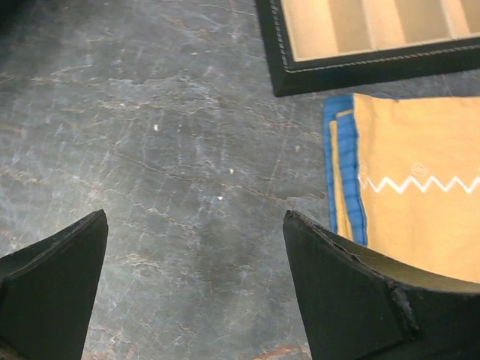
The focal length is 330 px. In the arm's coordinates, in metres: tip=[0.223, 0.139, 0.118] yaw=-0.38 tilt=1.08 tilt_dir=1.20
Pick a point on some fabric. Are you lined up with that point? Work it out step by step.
Fabric: at (421, 164)
Going straight down, the gripper lands at: (198, 229)
Offset right in the image ≈ 0.171 m
Offset up in the image ≈ 0.048 m
Image right, in the arm's axes = (cos(yaw), sin(yaw)) = (cos(-0.38), sin(-0.38)) = (0.929, -0.371)
Image up, in the arm's axes = (-sin(yaw), cos(yaw)) = (0.371, 0.929)
Move = offset right × image right + offset up × image up = 0.171 × (0.929, -0.371) + 0.048 × (0.371, 0.929) = (0.177, -0.019) m
New position = tip + move = (0.223, 0.139) + (0.177, -0.019) = (0.400, 0.120) m
Length of the move = √(0.177² + (-0.019)²) = 0.178 m
Lined up (within 0.02 m)? 0.178 ≥ 0.02, so no
